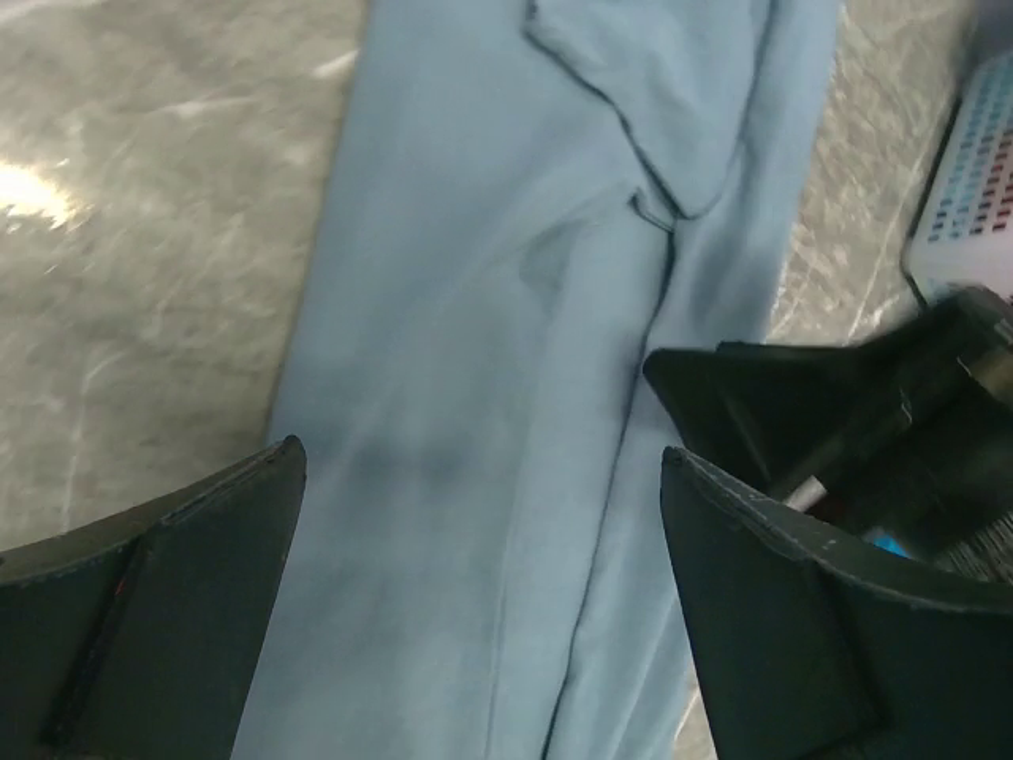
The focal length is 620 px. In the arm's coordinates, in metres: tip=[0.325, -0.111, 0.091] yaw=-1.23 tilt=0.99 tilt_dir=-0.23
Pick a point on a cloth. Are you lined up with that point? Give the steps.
Cloth: pixel (567, 178)
Spot straight below the gripper: (347, 418)
Gap right in the image ≈ 0.097 m
Gap up in the image ≈ 0.091 m
Image right, in the arm's axes = (cos(yaw), sin(yaw)) = (cos(-1.23), sin(-1.23)) = (0.334, -0.942)
Image up, in the arm's axes = (-sin(yaw), cos(yaw)) = (0.942, 0.334)
Move = gap right × image right + gap up × image up = 0.097 × (0.334, -0.942) + 0.091 × (0.942, 0.334) = (0.118, -0.061) m
Goal = tip + move = (0.325, -0.111) + (0.118, -0.061) = (0.443, -0.172) m
Length of the move = √(0.118² + (-0.061)²) = 0.133 m
Lined up (within 0.02 m)? 0.133 ≥ 0.02, so no
